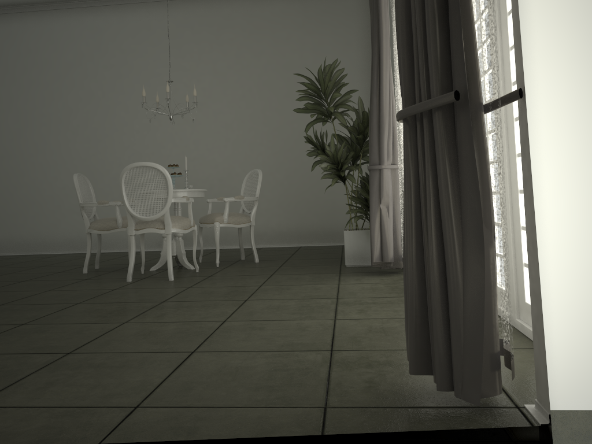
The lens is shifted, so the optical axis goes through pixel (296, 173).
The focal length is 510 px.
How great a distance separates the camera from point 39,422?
1573 mm

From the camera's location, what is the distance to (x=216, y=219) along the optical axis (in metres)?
5.45

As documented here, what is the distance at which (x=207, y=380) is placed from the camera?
189cm

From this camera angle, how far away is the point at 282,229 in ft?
25.1

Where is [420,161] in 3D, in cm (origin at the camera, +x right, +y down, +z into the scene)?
(41, -4, 170)

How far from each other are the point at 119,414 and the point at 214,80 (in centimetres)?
668

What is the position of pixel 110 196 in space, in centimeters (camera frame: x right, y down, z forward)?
(-290, 35, 795)

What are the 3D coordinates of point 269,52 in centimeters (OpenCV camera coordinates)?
(-41, -186, 782)

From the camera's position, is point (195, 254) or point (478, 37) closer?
point (478, 37)

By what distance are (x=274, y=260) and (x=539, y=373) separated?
447 cm

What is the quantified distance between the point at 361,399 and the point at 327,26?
267 inches

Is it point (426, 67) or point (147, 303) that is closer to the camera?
point (426, 67)

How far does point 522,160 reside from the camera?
1556mm

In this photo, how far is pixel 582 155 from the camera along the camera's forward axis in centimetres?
155

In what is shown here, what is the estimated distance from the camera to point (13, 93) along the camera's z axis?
821 cm

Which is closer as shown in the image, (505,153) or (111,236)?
(505,153)

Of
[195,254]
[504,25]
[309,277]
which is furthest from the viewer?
[195,254]

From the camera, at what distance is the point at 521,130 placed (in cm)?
155

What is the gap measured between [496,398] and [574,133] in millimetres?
868

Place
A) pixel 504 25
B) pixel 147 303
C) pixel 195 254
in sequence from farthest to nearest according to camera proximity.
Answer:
pixel 195 254, pixel 147 303, pixel 504 25

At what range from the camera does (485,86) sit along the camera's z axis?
1677mm

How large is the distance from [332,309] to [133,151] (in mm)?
5730

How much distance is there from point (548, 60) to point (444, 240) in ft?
2.10
